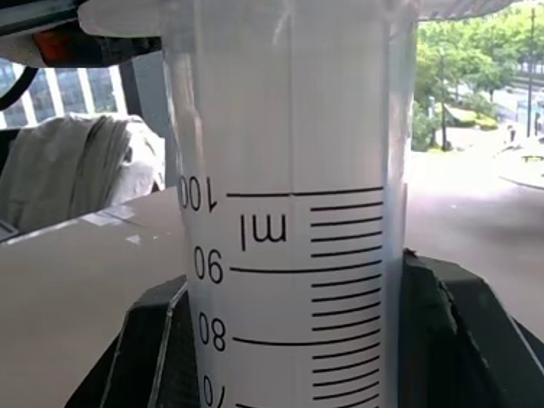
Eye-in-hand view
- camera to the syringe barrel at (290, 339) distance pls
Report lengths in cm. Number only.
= 7.9
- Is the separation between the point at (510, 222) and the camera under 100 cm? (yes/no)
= yes
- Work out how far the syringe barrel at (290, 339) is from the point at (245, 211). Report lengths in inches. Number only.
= 0.7
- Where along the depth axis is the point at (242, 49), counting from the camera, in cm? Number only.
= 7.5
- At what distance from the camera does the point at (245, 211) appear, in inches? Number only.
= 3.0
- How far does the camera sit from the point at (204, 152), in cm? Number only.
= 7.9
